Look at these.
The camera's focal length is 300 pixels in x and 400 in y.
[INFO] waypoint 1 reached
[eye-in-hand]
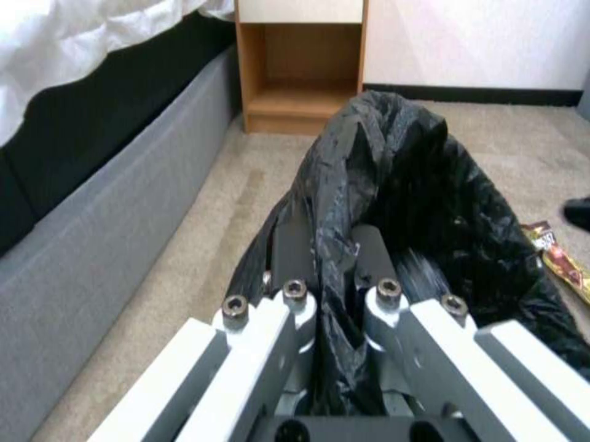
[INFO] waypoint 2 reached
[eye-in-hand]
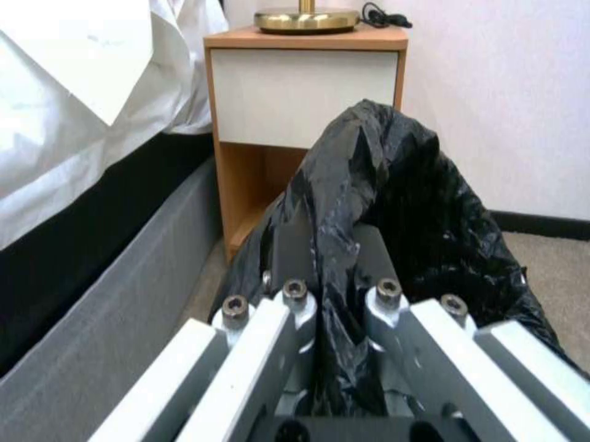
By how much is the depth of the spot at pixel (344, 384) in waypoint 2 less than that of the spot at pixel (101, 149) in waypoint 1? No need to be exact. 43 cm
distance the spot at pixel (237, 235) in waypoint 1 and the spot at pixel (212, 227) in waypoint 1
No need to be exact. 7 cm
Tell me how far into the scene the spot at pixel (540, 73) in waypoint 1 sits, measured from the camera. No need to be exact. 114 cm
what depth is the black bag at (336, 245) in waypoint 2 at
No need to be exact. 10 cm
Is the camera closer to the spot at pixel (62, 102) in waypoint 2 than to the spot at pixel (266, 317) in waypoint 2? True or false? false
